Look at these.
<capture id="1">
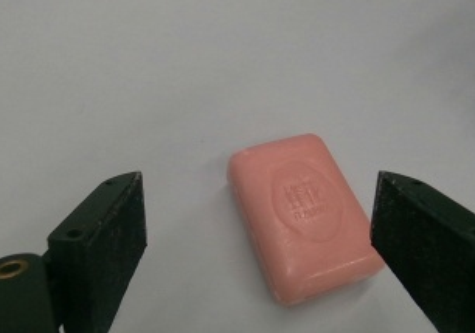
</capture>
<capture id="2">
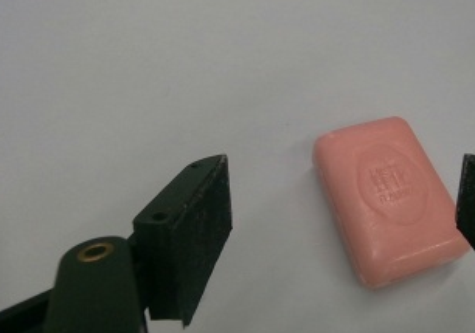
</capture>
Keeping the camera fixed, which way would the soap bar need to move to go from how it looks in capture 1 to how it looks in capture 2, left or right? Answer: Right.
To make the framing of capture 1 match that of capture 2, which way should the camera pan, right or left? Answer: Left.
